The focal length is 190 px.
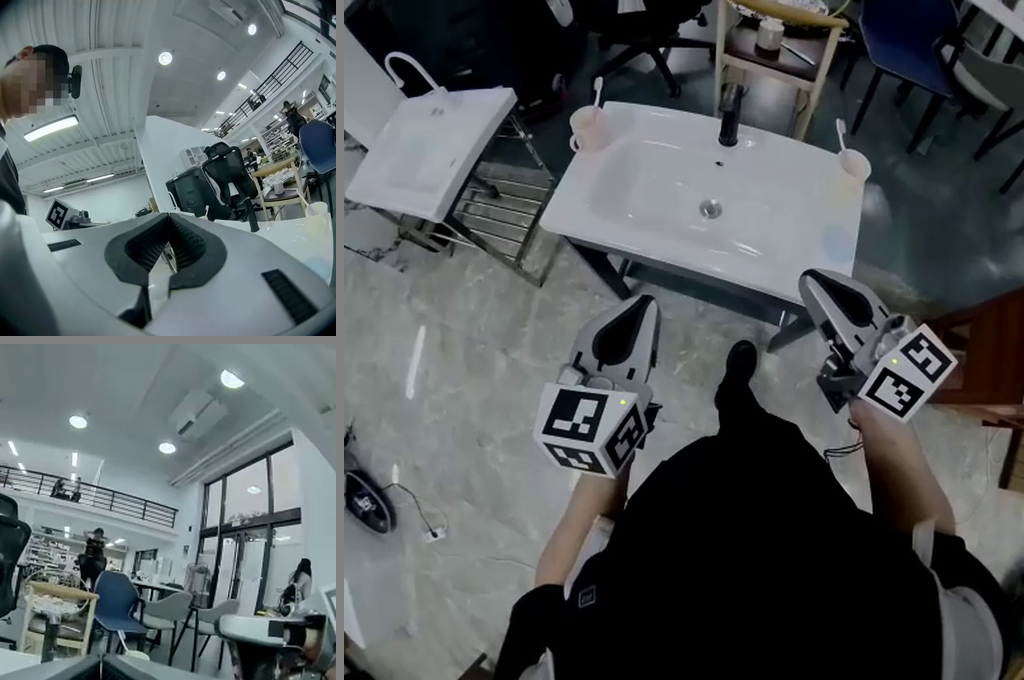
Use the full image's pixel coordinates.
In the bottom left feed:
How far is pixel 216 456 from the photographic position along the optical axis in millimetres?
6210

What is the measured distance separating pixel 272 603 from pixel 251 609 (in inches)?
20.97

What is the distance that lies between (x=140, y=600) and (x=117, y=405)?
5730mm

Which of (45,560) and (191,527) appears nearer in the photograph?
(45,560)

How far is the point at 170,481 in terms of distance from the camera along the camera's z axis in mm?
7895

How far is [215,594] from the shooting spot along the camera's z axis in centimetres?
525.4

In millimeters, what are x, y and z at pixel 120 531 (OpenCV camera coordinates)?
(-1608, 640, 6613)

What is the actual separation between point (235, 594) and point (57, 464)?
7.16 meters

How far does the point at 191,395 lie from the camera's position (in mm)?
4930

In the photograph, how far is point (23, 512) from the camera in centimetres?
501.8

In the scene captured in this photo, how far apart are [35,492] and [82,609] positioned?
5.93 m

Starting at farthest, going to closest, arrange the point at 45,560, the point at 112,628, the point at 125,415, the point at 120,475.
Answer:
1. the point at 120,475
2. the point at 125,415
3. the point at 45,560
4. the point at 112,628

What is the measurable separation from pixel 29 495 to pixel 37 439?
2185 millimetres

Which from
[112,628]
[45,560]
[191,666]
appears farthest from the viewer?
[45,560]

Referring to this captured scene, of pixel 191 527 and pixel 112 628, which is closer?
pixel 112 628

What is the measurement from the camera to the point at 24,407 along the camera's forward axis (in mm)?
4786

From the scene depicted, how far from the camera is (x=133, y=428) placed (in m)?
6.29

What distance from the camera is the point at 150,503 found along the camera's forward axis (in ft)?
23.80

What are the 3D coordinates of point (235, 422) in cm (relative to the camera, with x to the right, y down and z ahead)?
(199.2, -257.2, 571.9)

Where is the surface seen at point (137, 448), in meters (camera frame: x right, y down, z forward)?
(-0.995, -2.296, 6.983)

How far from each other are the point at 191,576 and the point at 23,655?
18.107 feet

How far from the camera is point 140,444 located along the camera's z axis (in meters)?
6.84

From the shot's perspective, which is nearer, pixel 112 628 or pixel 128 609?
pixel 112 628
